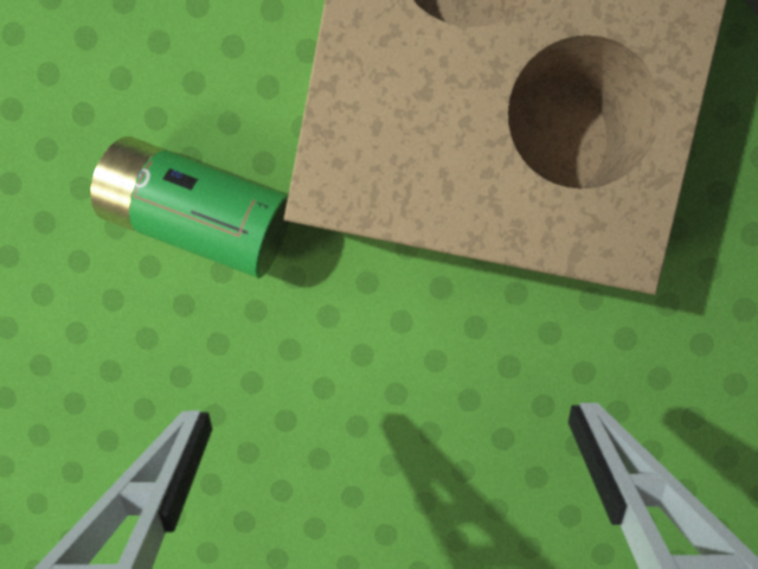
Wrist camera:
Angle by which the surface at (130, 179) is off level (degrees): 8°
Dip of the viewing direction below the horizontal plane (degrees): 85°
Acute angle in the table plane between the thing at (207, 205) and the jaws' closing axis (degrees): 22°
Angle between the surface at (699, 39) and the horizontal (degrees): 0°
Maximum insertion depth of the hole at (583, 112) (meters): 0.034 metres
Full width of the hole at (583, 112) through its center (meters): 0.036 metres
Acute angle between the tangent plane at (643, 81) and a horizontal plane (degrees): 90°
